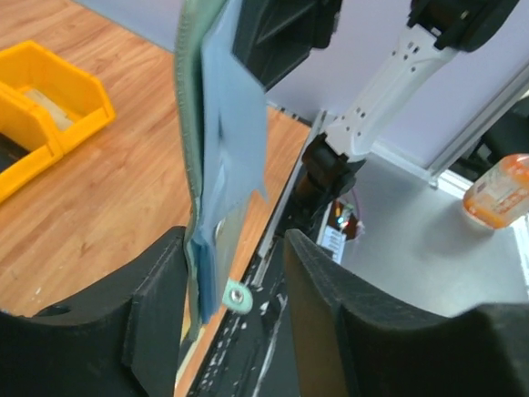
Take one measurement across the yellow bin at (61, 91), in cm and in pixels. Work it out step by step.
Real size ≈ 18.6 cm
Opposite edges: (6, 49), (97, 130)
Apparent size = sqrt((97 - 6)^2 + (130 - 49)^2) = 122 px
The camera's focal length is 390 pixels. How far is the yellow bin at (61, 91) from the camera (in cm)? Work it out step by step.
Distance = focal length * real size / apparent size = 390 * 18.6 / 122 = 59.5 cm
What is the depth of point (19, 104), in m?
0.533
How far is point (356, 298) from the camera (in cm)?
7.9
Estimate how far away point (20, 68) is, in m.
0.631
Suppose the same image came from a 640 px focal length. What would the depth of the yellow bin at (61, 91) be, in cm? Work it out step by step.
Distance = focal length * real size / apparent size = 640 * 18.6 / 122 = 97.6 cm
